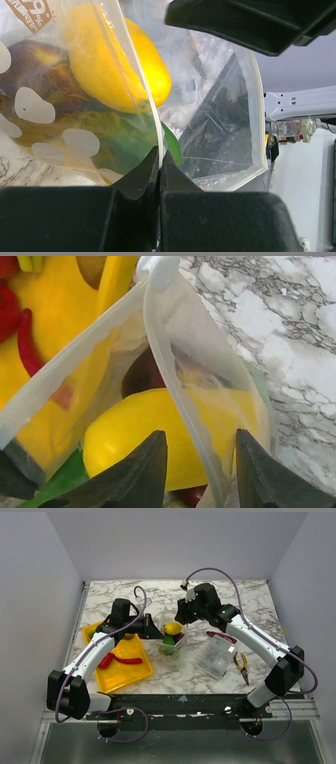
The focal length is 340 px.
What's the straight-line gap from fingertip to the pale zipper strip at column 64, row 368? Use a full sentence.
The gap from the gripper tips to the pale zipper strip at column 64, row 368 is around 74 millimeters.
